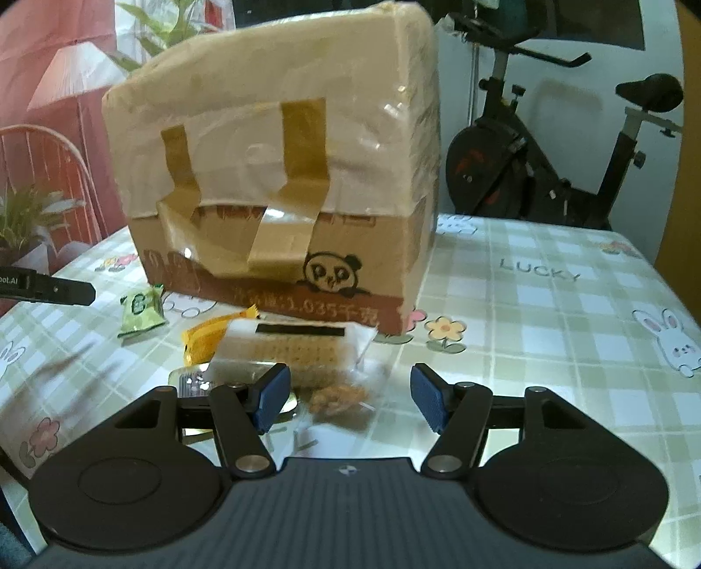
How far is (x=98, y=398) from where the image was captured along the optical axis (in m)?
0.189

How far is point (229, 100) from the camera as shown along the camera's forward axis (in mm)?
170

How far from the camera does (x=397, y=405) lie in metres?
0.181

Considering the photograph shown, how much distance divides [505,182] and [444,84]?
60.1cm

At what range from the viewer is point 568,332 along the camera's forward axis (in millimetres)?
210

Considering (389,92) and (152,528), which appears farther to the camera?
(389,92)

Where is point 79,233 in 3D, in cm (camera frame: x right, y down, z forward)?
(-53.2, -11.0, 47.9)

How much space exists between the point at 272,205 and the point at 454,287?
0.592 ft

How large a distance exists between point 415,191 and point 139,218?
0.832 ft

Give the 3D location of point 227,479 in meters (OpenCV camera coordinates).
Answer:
(-0.023, 0.036, 0.051)

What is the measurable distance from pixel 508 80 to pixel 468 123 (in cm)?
37.0

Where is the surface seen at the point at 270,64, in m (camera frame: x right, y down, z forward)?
(-0.043, -0.127, 0.150)

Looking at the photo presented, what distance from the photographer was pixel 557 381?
0.174 meters

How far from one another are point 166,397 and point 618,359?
0.889 ft

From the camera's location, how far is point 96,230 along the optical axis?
516 millimetres

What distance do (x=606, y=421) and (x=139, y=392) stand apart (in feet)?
1.036

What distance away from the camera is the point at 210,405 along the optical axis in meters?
0.079

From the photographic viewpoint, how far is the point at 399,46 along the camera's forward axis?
0.424 feet

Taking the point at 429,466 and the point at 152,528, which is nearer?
the point at 152,528

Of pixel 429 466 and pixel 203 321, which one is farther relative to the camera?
pixel 203 321

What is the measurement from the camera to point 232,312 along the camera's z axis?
273 millimetres

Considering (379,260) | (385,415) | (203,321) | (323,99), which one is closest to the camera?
(323,99)

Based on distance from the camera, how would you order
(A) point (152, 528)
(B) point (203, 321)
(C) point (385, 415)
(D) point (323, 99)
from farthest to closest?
1. (B) point (203, 321)
2. (C) point (385, 415)
3. (D) point (323, 99)
4. (A) point (152, 528)
